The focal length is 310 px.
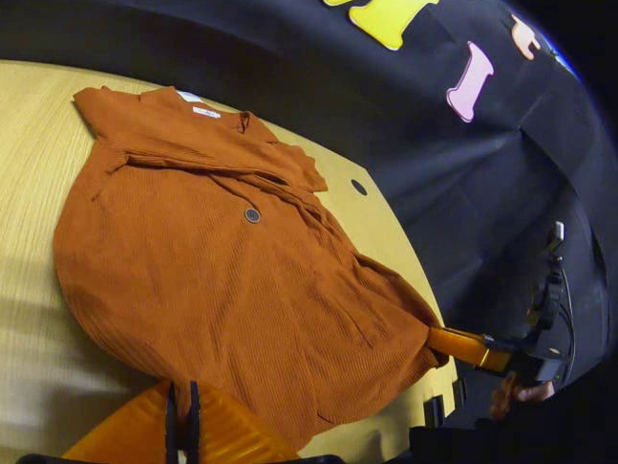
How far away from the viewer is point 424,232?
109.0cm

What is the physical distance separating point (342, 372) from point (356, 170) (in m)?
0.663

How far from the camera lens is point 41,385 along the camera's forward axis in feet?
0.364

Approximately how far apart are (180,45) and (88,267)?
480 millimetres

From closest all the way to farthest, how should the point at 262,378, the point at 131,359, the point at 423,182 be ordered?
the point at 131,359 < the point at 262,378 < the point at 423,182

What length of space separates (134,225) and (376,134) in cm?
71.3

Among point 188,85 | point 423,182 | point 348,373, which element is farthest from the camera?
point 423,182

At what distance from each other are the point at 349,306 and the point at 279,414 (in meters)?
0.171

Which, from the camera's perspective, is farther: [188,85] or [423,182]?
[423,182]

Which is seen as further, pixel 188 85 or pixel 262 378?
pixel 188 85

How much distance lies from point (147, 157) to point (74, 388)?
28.6 cm

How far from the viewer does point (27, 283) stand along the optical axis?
14.5 cm

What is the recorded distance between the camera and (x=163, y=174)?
12.48 inches

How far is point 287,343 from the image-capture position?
265 millimetres

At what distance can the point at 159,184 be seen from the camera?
0.988ft

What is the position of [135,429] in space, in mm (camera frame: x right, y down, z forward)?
(-55, 82, 75)

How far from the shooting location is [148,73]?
0.453 m

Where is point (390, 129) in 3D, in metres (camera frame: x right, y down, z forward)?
(0.245, -0.310, 0.784)

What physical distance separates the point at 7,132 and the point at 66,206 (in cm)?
16.6

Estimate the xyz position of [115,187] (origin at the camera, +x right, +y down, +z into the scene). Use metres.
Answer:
(-0.187, -0.055, 0.256)

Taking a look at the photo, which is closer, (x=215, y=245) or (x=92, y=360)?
(x=92, y=360)

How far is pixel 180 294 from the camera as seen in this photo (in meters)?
0.229

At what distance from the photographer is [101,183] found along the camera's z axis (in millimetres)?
247
